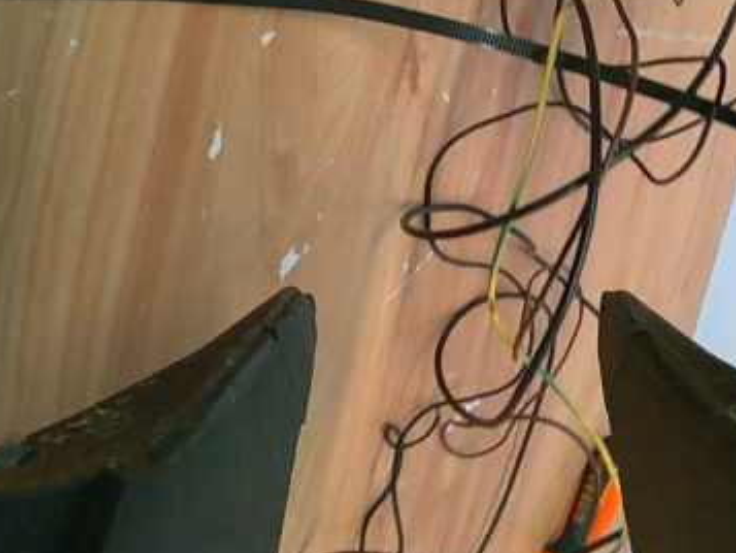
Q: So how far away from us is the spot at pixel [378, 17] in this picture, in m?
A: 0.202
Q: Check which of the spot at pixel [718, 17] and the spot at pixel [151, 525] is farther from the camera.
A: spot at pixel [718, 17]
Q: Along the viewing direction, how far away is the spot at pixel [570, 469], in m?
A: 0.477
